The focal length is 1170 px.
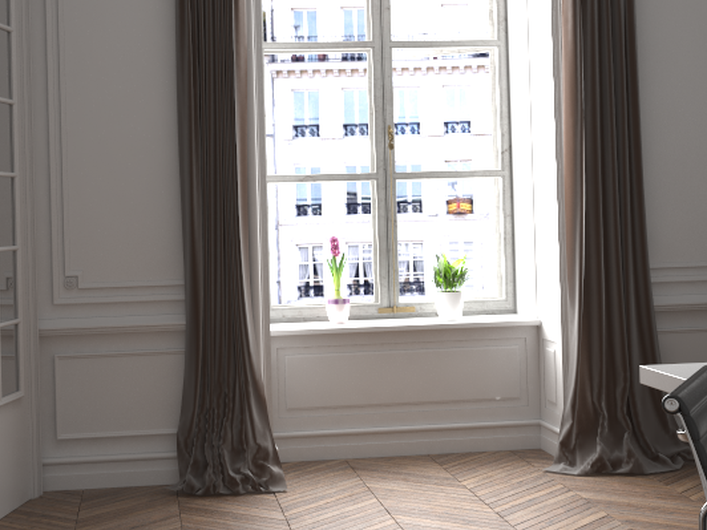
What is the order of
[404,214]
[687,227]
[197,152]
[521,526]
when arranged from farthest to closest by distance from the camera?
[404,214], [687,227], [197,152], [521,526]

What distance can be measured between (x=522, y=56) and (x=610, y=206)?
3.38 ft

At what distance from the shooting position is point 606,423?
19.5ft

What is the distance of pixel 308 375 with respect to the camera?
6.19m

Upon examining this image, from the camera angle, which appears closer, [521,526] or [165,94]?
[521,526]

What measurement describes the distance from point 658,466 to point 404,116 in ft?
14.3

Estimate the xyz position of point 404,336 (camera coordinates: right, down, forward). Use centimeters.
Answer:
(27, 38, 627)

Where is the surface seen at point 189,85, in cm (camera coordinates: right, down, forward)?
(-79, -86, 556)

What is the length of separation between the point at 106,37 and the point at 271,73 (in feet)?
12.3

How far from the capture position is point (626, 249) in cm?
592

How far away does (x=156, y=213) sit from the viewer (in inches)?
223

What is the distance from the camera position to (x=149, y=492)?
18.2ft

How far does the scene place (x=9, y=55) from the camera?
206 inches

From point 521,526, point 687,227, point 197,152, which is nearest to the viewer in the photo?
point 521,526

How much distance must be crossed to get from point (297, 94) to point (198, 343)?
412 centimetres

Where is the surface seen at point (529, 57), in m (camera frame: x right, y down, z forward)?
(0.94, -1.12, 6.33)

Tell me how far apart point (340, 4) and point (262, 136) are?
154 inches

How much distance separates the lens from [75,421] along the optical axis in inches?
222

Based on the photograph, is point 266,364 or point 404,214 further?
point 404,214

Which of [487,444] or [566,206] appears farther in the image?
[487,444]

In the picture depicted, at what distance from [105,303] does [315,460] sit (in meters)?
1.41

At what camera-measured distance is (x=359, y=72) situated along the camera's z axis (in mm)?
9396

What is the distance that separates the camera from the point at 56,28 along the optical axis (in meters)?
5.55
